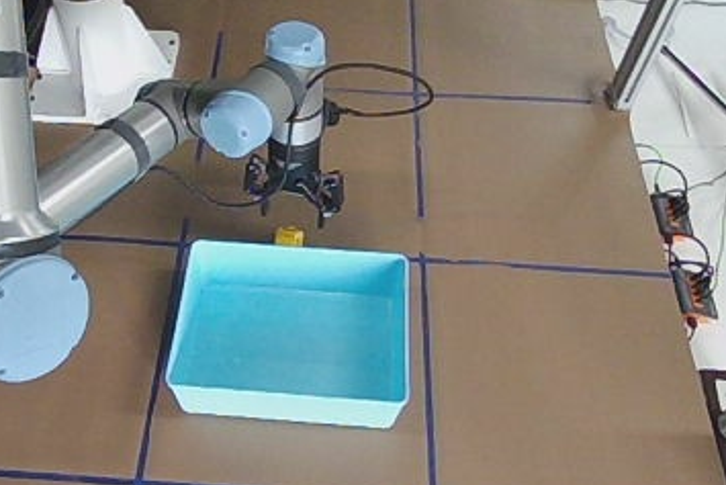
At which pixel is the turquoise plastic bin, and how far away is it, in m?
(301, 334), 1.149 m
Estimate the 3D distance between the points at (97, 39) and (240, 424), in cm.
74.0
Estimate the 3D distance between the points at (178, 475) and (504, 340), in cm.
52.4
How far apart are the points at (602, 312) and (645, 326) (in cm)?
6.5
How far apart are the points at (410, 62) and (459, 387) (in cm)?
71.8
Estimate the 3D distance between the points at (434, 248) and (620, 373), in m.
0.34
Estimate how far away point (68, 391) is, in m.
1.10
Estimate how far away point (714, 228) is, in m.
1.39
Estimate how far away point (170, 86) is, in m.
0.98
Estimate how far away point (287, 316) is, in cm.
116.6
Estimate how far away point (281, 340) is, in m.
1.14
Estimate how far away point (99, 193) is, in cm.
88.3
